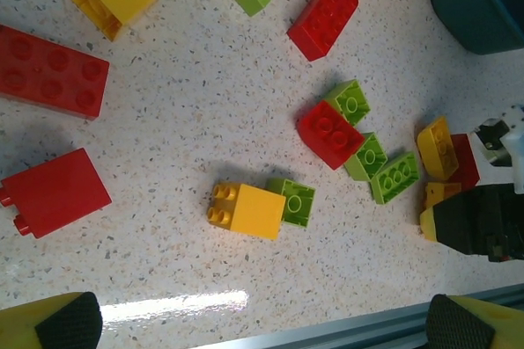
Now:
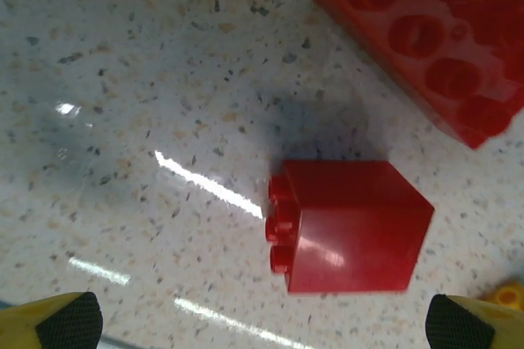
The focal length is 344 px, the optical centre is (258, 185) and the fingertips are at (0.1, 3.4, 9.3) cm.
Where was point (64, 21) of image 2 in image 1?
out of view
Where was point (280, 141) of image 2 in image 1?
out of view
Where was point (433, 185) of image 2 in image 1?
[116, 150]
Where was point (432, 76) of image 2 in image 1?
[42, 92]
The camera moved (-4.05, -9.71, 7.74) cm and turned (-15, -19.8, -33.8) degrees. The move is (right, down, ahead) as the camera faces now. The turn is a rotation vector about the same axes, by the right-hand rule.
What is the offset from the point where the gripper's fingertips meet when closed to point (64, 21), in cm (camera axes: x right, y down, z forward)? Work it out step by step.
In image 1: out of view, so can't triangulate
Depth by eye: about 9.2 cm
Right of the camera = (x - centre x) * depth / focal length = (64 - 258) * 9.2 / 344 = -5.2 cm
Down from the camera = (y - centre y) * depth / focal length = (21 - 185) * 9.2 / 344 = -4.4 cm
Offset = (right, down, depth) - fingertips = (-5.2, -4.4, 9.2) - (0.1, 3.4, 9.3) = (-5.3, -7.8, -0.1) cm
If I closed now, would that point be between the fingertips? no
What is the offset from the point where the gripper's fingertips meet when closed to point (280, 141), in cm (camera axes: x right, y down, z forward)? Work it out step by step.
In image 1: out of view, so can't triangulate
Depth by eye: about 11.4 cm
Right of the camera = (x - centre x) * depth / focal length = (280 - 258) * 11.4 / 344 = 0.7 cm
Down from the camera = (y - centre y) * depth / focal length = (141 - 185) * 11.4 / 344 = -1.5 cm
Offset = (right, down, depth) - fingertips = (0.7, -1.5, 11.4) - (0.1, 3.4, 9.3) = (0.6, -4.9, 2.1) cm
If I closed now, would that point be between the fingertips? no
